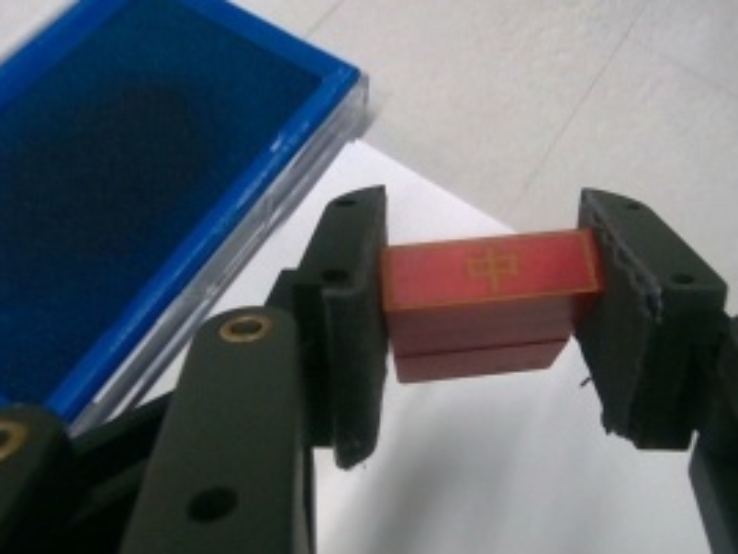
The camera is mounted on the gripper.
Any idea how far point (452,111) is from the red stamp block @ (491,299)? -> 11.8 centimeters
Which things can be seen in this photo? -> A dark gripper holding a small block, a blue-framed pad in a clear case, and a white sheet on a pale surface.
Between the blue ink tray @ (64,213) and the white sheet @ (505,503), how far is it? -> 13.4 centimeters
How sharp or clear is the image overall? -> Slightly blurry and grainy
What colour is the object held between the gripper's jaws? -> Red with gold markings
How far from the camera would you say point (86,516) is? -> 6.7 centimeters
